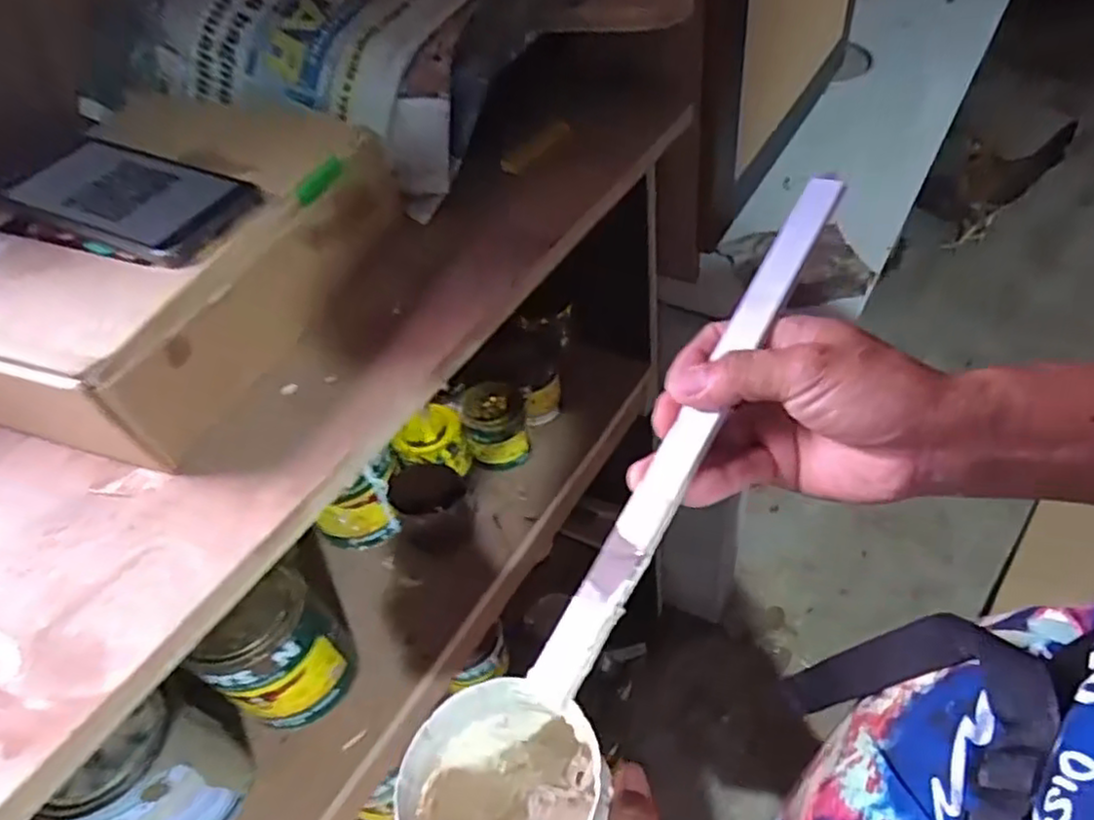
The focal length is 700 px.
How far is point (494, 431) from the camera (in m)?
0.77
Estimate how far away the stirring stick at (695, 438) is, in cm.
33.4
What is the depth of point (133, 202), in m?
0.43
